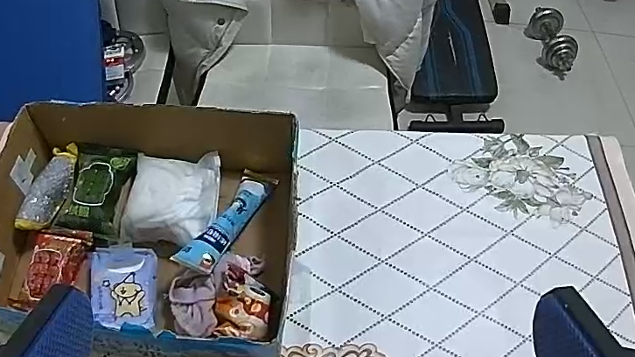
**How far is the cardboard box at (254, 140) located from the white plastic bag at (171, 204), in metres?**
about 0.119 m

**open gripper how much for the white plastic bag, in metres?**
about 0.098 m

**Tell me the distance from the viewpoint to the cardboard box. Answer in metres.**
about 0.612 m

